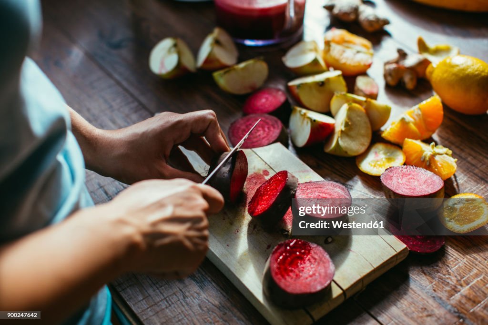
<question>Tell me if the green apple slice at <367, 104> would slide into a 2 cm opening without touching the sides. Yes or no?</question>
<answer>No</answer>
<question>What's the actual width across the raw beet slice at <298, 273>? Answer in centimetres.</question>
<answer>For the raw beet slice at <298, 273>, the width is 7.1 cm.</answer>
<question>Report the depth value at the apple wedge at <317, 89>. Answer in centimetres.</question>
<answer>Relative to the camera, the apple wedge at <317, 89> sits at a depth of 84.8 cm.</answer>
